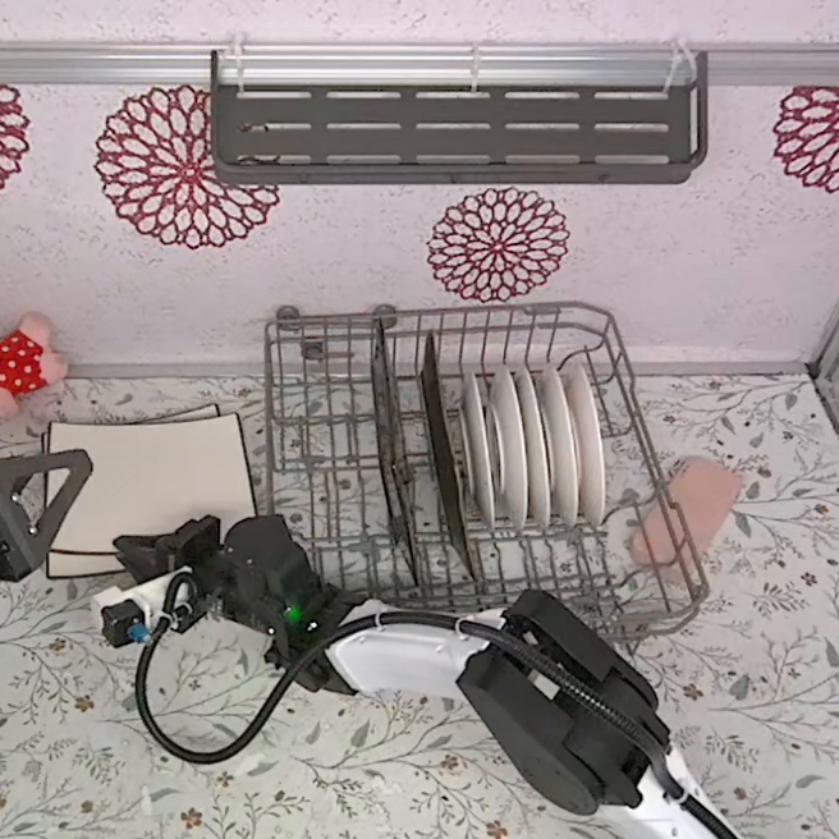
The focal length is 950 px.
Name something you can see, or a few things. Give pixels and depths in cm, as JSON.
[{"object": "pink sponge", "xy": [701, 489], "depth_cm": 109.6}]
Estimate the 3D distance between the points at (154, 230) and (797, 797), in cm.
89.9
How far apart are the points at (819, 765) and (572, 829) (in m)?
0.254
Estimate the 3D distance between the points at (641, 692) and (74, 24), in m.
0.798
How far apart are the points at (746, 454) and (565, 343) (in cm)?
26.7
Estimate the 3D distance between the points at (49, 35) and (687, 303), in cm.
81.2
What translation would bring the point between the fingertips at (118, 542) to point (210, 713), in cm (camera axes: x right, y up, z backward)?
9.1, -16.8, 0.2
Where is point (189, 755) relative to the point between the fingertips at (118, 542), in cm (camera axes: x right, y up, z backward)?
9.0, -17.3, 12.2
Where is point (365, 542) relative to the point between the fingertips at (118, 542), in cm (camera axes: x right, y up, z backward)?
24.8, -1.1, -12.4
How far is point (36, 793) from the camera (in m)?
0.887
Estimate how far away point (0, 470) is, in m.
0.523
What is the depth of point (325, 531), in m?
1.078
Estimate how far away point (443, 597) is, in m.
1.020
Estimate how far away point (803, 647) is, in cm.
98.4
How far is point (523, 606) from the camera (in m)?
0.658
